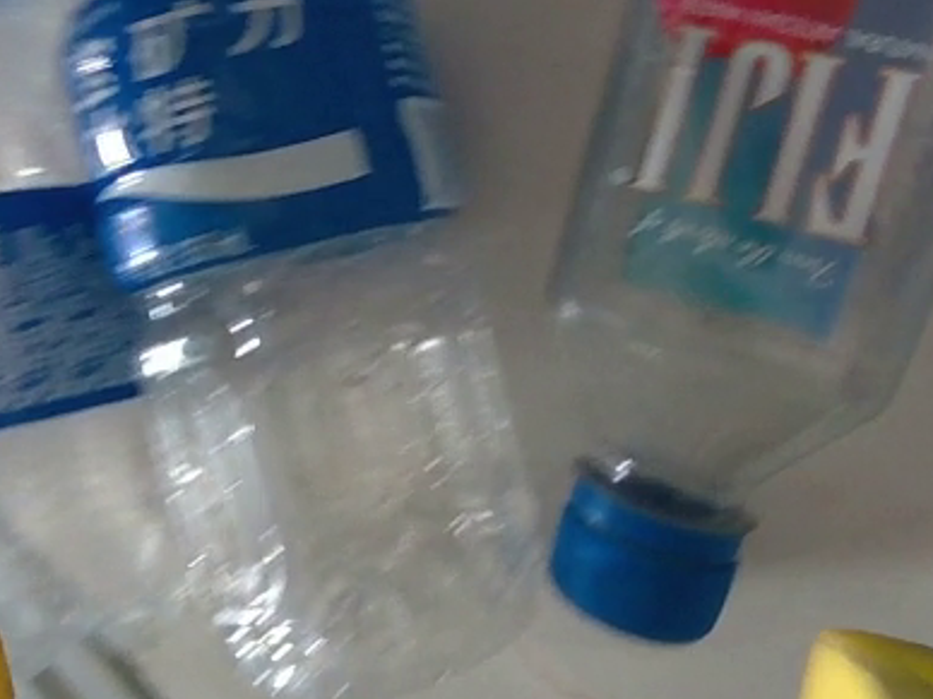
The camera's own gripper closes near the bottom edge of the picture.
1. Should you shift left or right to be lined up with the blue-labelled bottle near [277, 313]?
Left.
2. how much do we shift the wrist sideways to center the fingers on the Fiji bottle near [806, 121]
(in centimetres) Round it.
Right: 5 cm.
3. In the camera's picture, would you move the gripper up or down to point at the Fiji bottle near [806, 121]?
Up.
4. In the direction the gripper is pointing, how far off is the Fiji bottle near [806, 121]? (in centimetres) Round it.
6 cm.
